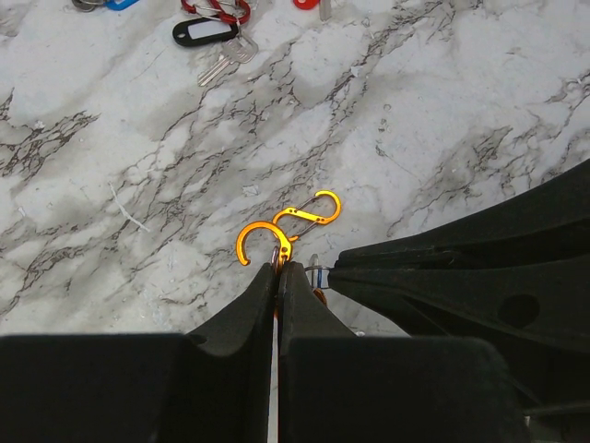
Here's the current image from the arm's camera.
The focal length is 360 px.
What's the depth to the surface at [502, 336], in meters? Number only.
0.106
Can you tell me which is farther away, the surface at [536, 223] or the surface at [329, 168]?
surface at [329, 168]
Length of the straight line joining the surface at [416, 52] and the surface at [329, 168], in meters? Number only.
0.121
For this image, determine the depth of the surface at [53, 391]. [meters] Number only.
0.030
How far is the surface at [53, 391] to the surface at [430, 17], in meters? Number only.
0.340
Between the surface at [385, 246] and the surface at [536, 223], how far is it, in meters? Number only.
0.050
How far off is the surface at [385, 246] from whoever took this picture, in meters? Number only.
0.128
